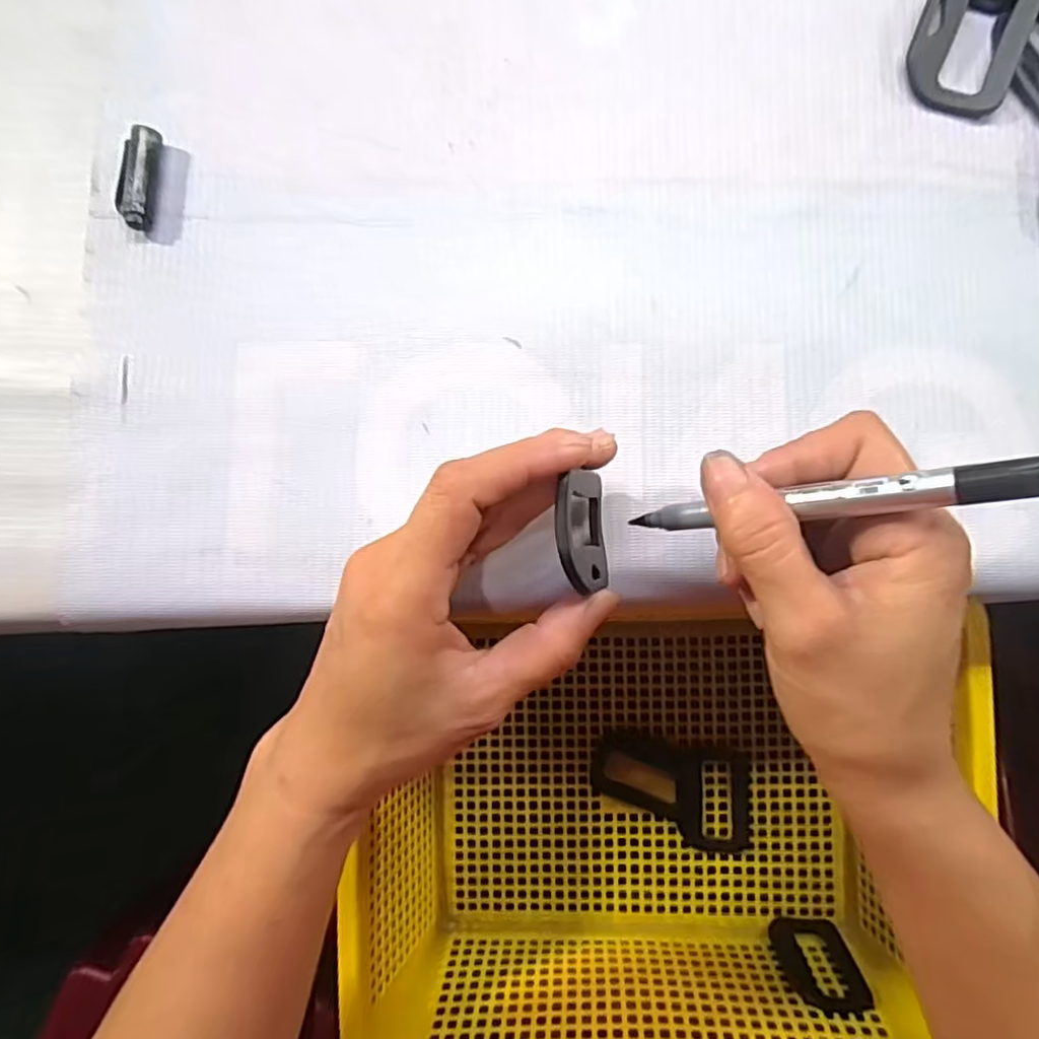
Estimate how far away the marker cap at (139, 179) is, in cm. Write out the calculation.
Endpoints: (147, 126), (132, 230)
Real size ~ 4.2 cm
Size in the image = sqrt((147 - 132)**2 + (230 - 126)**2) = 105 px
Focal length ~ 680 px
Distance = focal length * real size / size in the image = 680 * 4.2 / 105 = 27.2 cm
